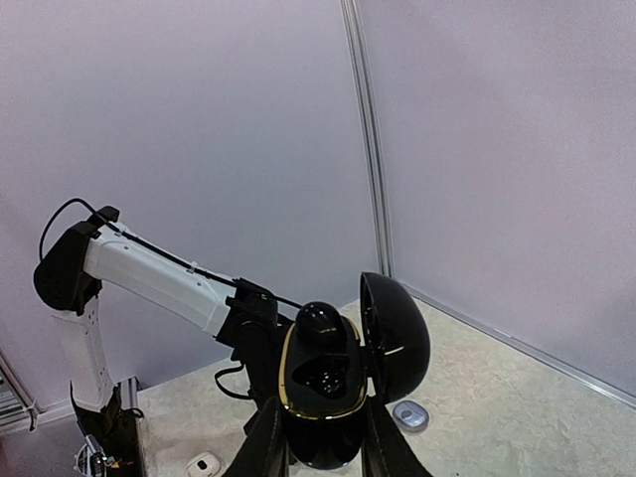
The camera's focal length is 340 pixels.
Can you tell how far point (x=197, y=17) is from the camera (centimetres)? About 57.1 centimetres from the camera.
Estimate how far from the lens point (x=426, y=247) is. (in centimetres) Depth: 80.1 centimetres.
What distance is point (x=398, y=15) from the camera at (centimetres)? 61.5 centimetres.
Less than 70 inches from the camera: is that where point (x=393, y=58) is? yes
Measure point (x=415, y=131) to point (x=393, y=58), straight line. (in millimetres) Around 179 millimetres, point to point.
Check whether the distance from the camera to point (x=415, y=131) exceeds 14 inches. yes
